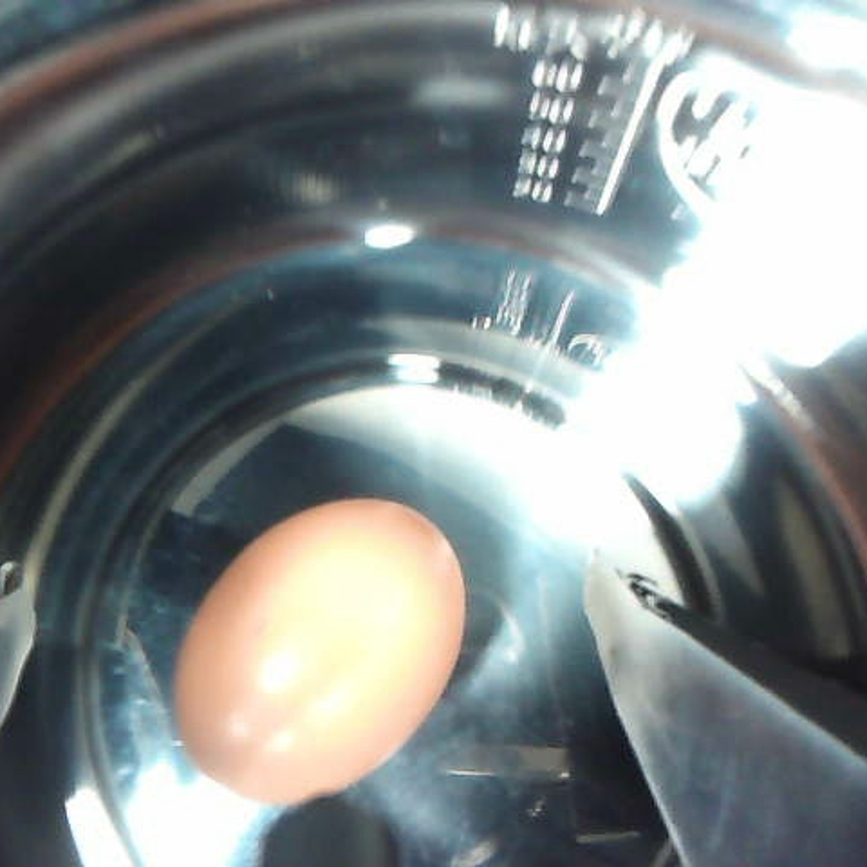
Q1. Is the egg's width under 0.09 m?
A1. Yep

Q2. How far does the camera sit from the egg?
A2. ~0.13 m

